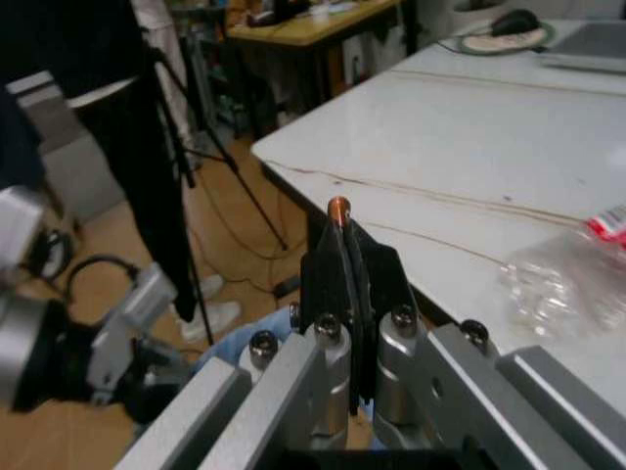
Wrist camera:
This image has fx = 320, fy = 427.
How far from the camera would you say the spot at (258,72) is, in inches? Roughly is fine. I'd say 96 inches.
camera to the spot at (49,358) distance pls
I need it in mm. 222 millimeters, roughly.
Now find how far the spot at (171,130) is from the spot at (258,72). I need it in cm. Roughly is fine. Close to 146 centimeters.
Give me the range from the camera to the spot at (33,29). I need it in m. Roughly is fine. The depth is 0.85 meters.
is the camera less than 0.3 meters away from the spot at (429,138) Nope.
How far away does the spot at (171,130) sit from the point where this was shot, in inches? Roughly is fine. Depth: 45 inches.
